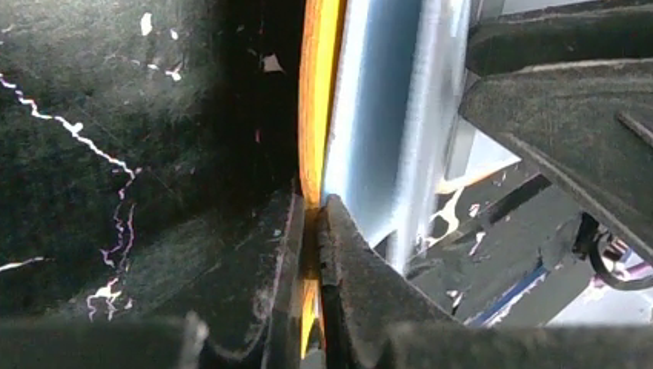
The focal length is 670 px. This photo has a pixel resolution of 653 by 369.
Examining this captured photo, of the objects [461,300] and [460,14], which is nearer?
[460,14]

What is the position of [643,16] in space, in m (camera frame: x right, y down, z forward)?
(0.081, -0.043, 0.167)

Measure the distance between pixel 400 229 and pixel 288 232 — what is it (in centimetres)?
7.2

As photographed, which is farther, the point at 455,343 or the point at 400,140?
the point at 400,140

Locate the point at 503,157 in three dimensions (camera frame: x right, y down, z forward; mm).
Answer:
(60, -9, 226)

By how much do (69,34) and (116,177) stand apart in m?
0.032

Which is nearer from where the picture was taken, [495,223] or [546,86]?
[546,86]

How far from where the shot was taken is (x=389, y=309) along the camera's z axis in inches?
3.26

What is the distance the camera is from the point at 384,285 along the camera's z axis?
9.1 cm

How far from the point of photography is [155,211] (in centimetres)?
14.3

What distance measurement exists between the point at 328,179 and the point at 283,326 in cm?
5.8

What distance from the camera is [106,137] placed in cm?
12.4

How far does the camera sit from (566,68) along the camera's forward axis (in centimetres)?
15.1

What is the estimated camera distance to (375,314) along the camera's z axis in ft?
0.265

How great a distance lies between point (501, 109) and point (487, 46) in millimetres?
27

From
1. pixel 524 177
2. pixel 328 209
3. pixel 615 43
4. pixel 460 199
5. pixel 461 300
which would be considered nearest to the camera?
pixel 328 209

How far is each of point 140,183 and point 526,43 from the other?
0.105m

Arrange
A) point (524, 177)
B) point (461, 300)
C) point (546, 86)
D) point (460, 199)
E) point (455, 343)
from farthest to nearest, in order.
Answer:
point (461, 300) → point (524, 177) → point (460, 199) → point (546, 86) → point (455, 343)

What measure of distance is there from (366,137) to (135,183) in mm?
50

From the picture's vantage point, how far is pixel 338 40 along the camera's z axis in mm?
129

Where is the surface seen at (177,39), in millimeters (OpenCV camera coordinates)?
(-28, -28, 124)

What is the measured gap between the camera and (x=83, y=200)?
0.419 feet

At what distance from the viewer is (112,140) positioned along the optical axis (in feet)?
0.413
